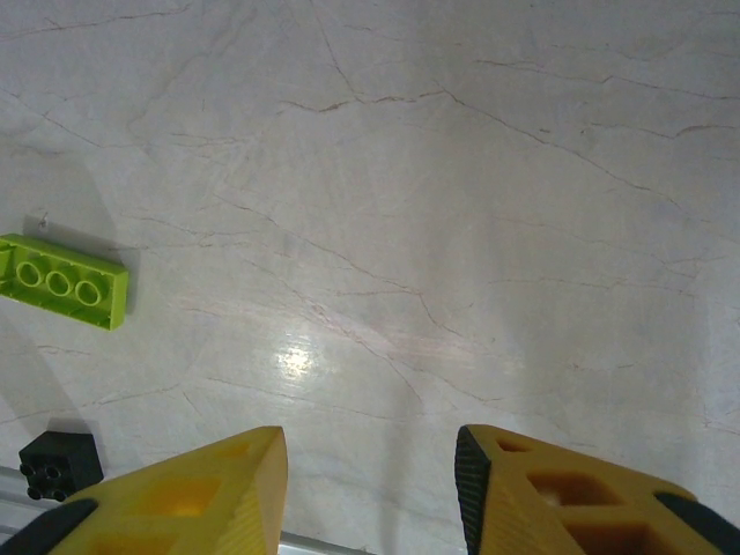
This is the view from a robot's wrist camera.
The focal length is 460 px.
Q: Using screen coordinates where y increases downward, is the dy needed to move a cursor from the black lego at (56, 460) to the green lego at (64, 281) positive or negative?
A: negative
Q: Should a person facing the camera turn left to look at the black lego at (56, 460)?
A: no
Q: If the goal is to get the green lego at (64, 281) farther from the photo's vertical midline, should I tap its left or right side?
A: right
